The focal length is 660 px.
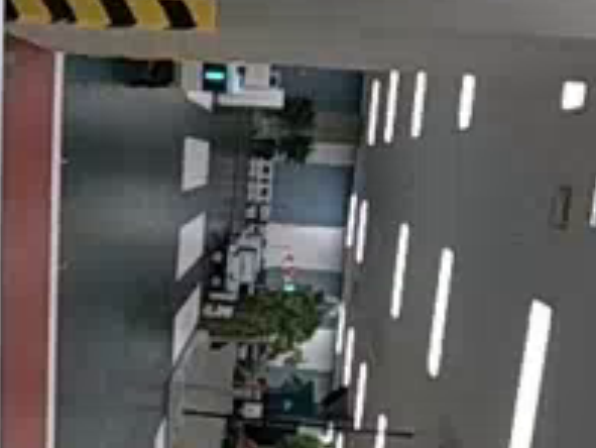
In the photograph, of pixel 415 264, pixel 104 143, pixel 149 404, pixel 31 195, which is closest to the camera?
pixel 31 195

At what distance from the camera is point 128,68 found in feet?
13.937

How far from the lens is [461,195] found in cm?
641.0

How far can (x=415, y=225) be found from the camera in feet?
27.166

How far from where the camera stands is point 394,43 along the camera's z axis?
2.206 m

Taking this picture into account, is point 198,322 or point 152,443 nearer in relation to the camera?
point 152,443

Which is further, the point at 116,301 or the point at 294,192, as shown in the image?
the point at 294,192

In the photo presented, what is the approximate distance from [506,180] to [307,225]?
7.931 m

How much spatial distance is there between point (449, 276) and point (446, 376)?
959 millimetres

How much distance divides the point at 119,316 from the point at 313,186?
28.790 ft

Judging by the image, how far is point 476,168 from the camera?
597.0 centimetres

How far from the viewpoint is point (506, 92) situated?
5.298 m

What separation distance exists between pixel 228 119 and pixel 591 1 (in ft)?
27.932

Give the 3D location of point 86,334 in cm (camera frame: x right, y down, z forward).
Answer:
(-124.0, 64.4, 369.8)

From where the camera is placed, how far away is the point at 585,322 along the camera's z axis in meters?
3.589

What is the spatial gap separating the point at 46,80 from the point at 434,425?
505.6 centimetres

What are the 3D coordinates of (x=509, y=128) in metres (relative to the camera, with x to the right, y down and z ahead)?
(1.572, -0.708, 5.159)

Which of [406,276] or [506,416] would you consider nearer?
[506,416]

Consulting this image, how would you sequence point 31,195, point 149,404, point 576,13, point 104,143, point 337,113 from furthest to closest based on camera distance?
point 337,113, point 149,404, point 104,143, point 31,195, point 576,13

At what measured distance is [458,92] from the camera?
6.893m

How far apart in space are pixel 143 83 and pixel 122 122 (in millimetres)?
669

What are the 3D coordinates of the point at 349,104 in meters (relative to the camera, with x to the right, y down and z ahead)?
(0.937, -2.263, 12.850)

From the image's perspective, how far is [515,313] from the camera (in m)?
4.640
